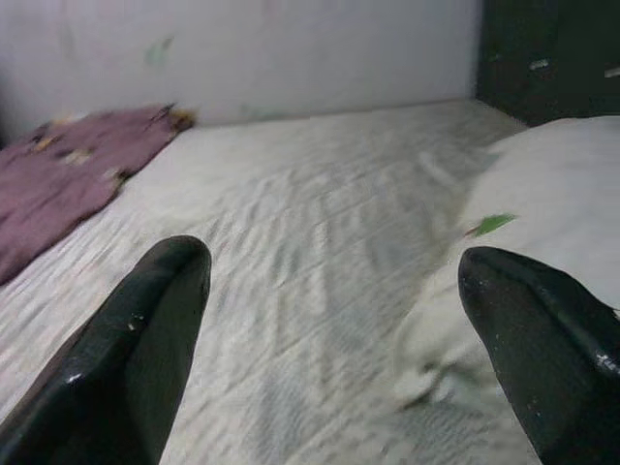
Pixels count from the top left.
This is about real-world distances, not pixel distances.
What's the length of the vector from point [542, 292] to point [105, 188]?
In the real scene, point [542, 292] and point [105, 188] are separated by 105.1 centimetres, point to point.

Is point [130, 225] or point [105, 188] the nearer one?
Out of point [130, 225] and point [105, 188], closest to the camera is point [130, 225].

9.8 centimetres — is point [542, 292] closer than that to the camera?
Yep

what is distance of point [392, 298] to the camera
Judging by eye, point [392, 298] is 51.0 centimetres from the camera.

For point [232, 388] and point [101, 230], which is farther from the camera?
Comparing point [232, 388] with point [101, 230], the object at greater depth is point [101, 230].

